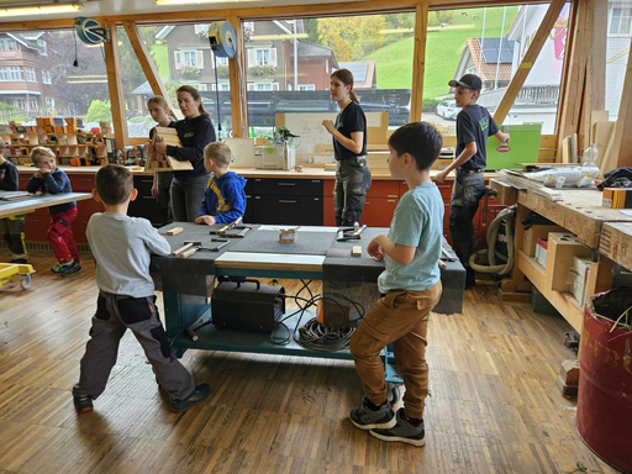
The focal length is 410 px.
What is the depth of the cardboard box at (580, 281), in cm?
212.5
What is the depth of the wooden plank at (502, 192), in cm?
302.9
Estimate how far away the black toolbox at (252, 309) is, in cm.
215.2
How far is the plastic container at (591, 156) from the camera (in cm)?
287.7
